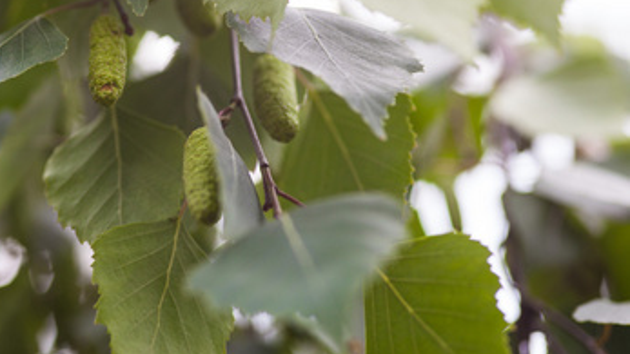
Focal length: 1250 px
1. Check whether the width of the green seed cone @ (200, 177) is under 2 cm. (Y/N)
Y
